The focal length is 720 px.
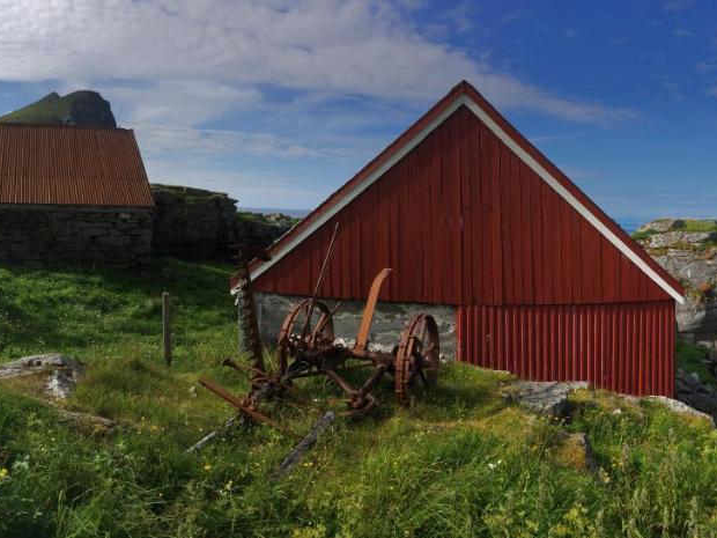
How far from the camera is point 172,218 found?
28173 millimetres

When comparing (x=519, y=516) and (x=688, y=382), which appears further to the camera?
(x=688, y=382)

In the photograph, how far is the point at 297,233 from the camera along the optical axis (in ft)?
44.3

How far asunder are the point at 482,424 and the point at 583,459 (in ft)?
3.81

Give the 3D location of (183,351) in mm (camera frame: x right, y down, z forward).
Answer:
(-3287, 1543, 13229)

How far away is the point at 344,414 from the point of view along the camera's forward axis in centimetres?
718

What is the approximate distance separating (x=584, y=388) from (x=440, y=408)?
2.41 m

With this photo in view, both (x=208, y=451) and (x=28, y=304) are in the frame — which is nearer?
(x=208, y=451)

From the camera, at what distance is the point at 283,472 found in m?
5.69

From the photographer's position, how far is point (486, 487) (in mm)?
5585

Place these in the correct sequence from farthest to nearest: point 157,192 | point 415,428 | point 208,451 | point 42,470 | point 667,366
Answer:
1. point 157,192
2. point 667,366
3. point 415,428
4. point 208,451
5. point 42,470

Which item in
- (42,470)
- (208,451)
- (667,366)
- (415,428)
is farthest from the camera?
(667,366)

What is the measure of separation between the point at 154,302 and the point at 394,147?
849cm

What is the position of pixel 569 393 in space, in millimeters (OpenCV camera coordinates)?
(2444, 1492, 9264)

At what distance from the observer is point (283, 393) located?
312 inches

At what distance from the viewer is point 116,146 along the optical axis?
1027 inches

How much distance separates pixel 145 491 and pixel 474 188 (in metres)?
9.57

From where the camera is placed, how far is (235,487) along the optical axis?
5.32 metres

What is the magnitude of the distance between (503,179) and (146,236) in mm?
13405

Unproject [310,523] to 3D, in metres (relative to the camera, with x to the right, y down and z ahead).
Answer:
(-0.35, 1.76, 5.04)

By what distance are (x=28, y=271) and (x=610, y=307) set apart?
49.6ft

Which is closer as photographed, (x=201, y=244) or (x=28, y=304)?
(x=28, y=304)

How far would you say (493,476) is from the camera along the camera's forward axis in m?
5.78
